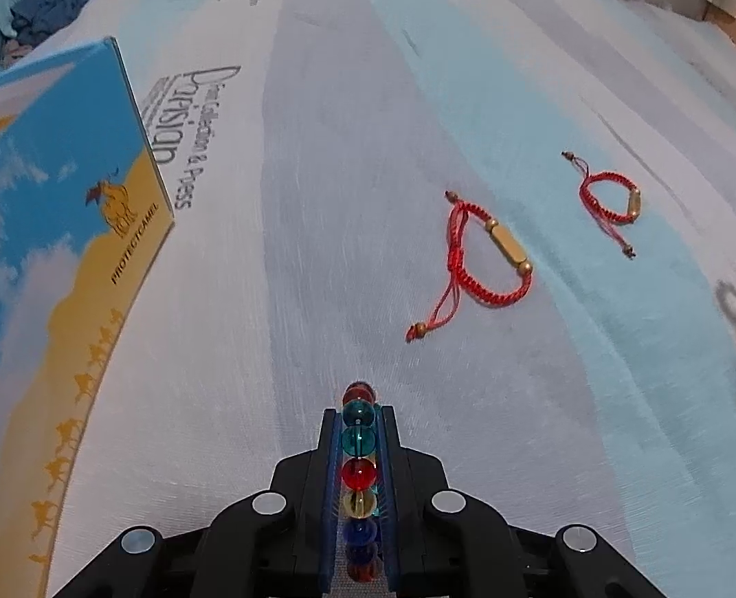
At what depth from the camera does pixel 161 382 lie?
173mm

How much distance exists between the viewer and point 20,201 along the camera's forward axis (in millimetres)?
106

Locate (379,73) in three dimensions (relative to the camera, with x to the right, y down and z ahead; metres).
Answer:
(0.013, -0.232, 0.391)

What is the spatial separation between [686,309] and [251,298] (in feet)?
0.876

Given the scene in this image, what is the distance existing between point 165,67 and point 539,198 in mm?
446

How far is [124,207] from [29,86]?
3.59 inches

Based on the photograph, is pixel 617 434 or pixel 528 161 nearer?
pixel 617 434

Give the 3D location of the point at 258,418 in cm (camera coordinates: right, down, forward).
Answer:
(-4.6, 4.9, 16.7)

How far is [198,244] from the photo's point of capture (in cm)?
22.4

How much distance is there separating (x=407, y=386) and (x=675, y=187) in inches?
13.10

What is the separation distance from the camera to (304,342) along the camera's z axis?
190 mm

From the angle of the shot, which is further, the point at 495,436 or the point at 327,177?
the point at 327,177

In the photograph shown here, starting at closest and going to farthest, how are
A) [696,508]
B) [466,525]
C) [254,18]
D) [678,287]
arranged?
1. [466,525]
2. [696,508]
3. [678,287]
4. [254,18]

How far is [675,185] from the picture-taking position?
312mm

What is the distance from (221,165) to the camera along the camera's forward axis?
0.275m

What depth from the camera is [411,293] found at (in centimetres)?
21.0

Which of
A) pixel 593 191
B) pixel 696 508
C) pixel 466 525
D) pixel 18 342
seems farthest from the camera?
pixel 593 191

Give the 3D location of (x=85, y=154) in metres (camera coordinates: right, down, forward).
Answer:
(-0.115, -0.061, 0.139)

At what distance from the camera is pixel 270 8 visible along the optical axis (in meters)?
0.556

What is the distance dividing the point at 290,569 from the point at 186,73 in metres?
0.491

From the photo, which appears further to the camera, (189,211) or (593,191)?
(593,191)

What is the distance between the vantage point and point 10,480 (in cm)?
10.2

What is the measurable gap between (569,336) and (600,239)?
90mm
